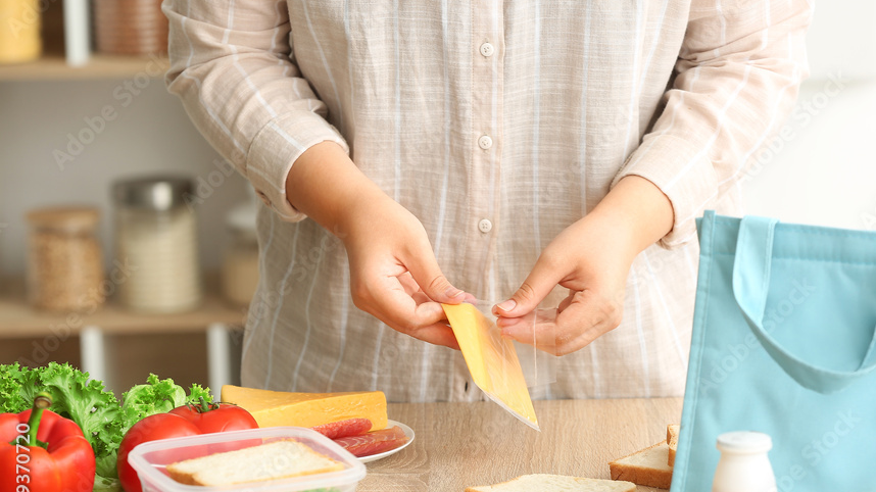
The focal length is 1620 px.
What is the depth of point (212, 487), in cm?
97.6
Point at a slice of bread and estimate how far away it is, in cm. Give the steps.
Location: (252, 463)
Opposite edges: (166, 472), (342, 463)
Span in pixels = √((342 - 166)² + (472 - 463)²) = 176 px
True span ≈ 11.1 cm
Distance = focal length · true span / span in pixels = 1620 · 11.1 / 176 = 102.2 cm
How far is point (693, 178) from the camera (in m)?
1.336
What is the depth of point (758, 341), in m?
1.029
